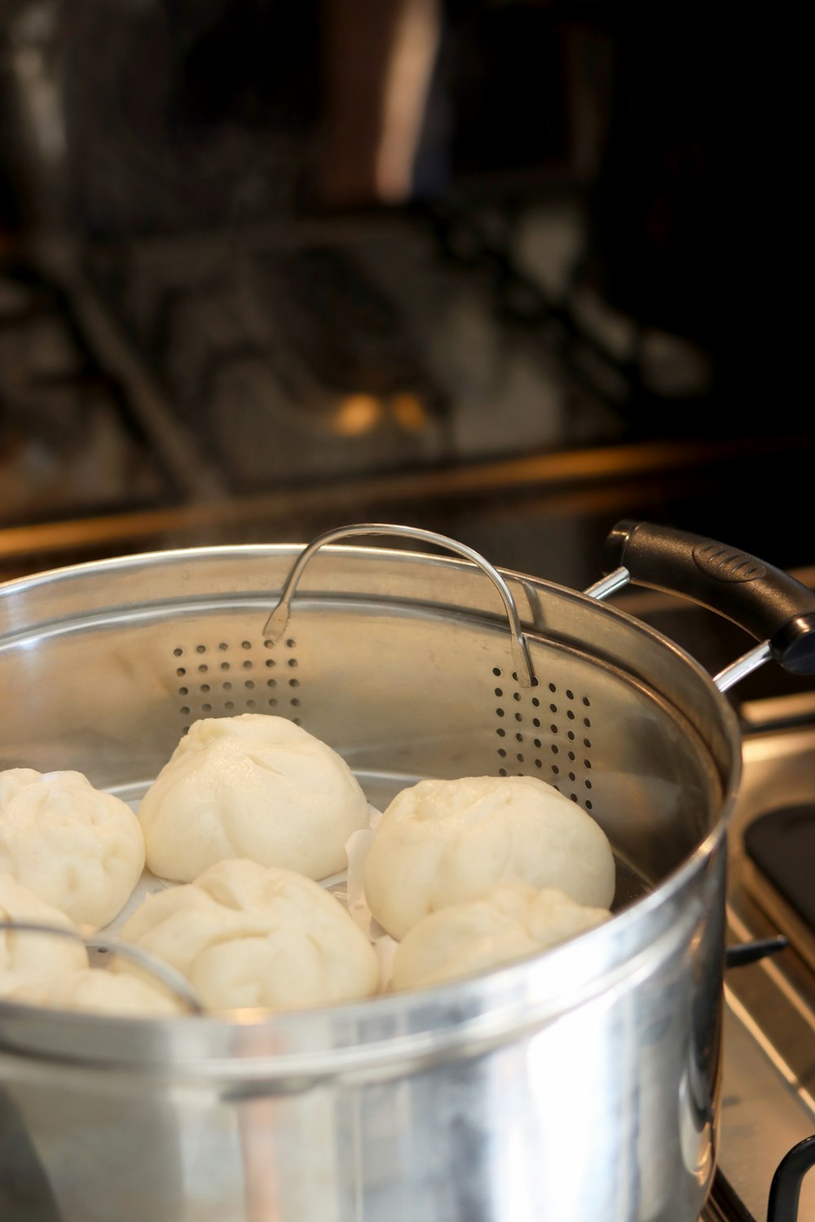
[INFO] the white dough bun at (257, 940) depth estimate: 62.0 cm
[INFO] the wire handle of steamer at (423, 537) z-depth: 70.3 cm
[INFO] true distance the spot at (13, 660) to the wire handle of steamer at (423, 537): 17.8 cm
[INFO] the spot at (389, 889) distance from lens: 69.8 cm
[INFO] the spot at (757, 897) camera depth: 85.5 cm
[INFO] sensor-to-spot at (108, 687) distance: 78.8 cm
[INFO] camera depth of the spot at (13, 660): 75.9 cm
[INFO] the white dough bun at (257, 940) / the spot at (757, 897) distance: 31.3 cm
